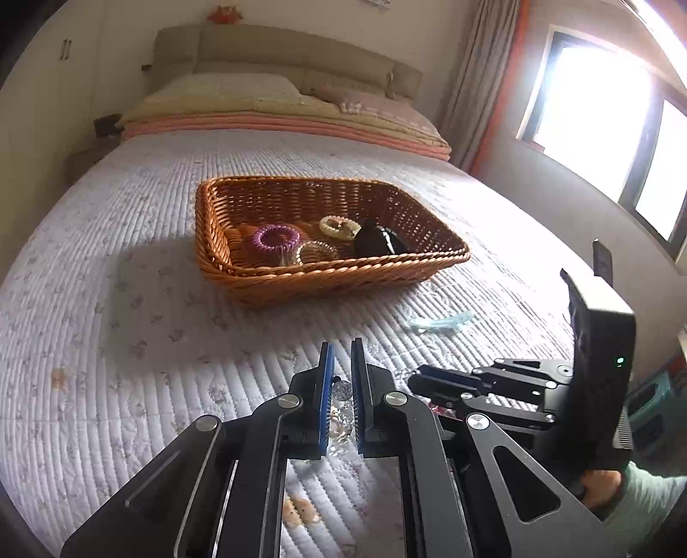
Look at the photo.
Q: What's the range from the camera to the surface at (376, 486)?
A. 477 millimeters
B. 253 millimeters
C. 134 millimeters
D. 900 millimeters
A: C
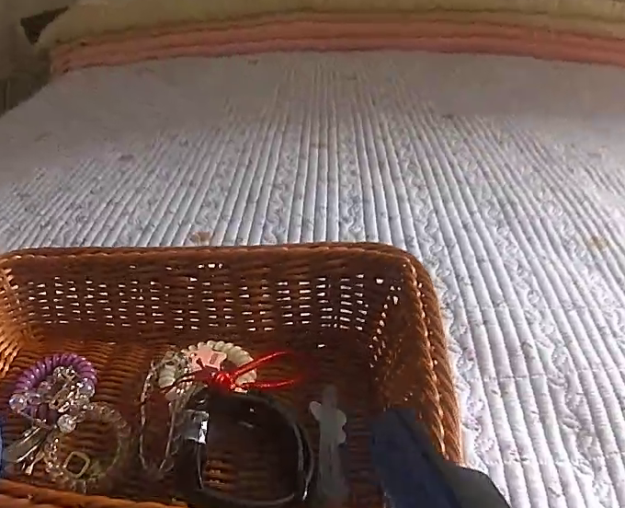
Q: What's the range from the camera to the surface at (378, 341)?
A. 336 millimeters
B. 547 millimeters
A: A
